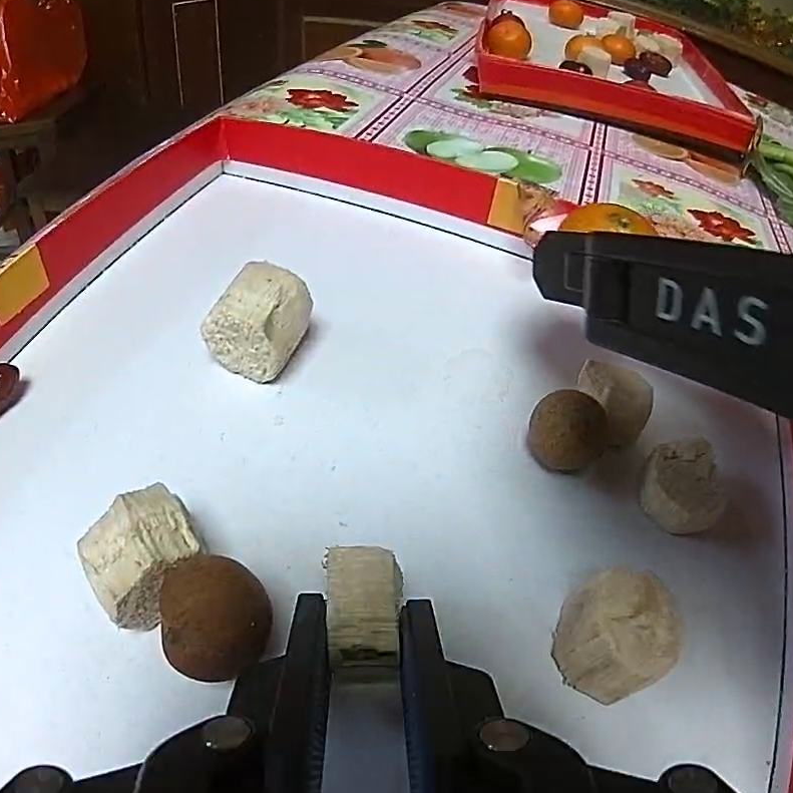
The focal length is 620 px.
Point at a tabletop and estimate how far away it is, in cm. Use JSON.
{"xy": [371, 108], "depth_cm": 32.6}
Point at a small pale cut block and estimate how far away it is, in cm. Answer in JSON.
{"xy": [364, 605], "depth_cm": 11.4}
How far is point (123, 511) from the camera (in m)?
0.120
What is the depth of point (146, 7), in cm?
102.6
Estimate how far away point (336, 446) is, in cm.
16.7
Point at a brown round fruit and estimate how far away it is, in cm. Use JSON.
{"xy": [214, 617], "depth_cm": 11.3}
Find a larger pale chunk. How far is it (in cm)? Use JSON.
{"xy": [259, 321], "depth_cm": 16.0}
